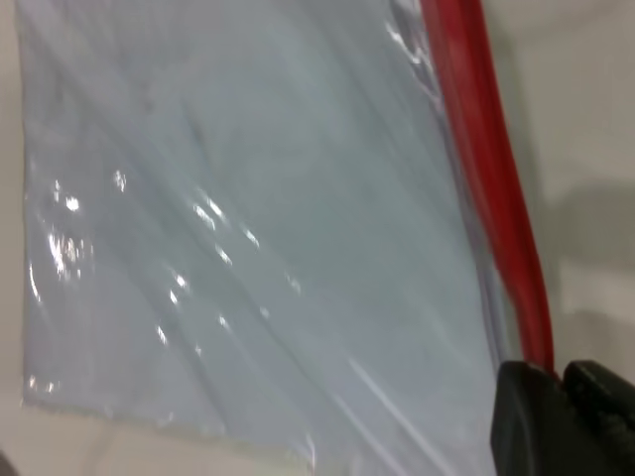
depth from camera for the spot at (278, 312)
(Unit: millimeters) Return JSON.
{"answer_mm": 236}
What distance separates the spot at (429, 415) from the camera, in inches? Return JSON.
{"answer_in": 8.4}
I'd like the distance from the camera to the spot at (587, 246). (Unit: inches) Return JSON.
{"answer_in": 7.8}
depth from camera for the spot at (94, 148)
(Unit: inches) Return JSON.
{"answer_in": 10.3}
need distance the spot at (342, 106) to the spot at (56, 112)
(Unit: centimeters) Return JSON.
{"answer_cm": 13.2}
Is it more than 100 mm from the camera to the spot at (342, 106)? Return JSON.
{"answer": true}
